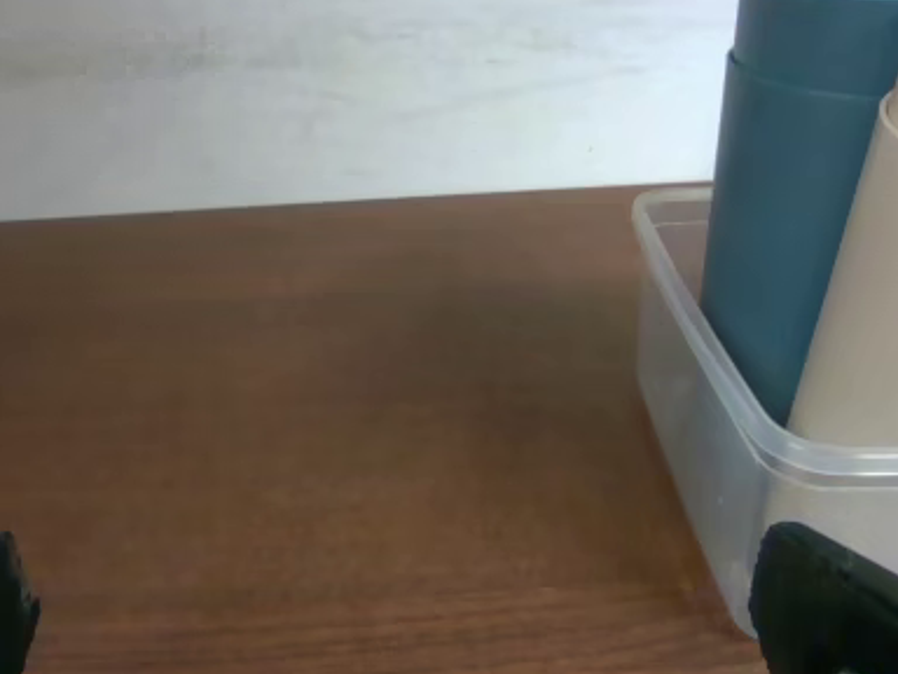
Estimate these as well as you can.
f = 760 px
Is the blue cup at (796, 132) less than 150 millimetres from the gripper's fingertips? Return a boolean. False
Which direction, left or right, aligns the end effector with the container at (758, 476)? Right
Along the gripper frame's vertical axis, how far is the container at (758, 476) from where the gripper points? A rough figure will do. Down by 8 centimetres
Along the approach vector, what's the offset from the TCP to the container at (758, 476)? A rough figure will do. About 11 centimetres
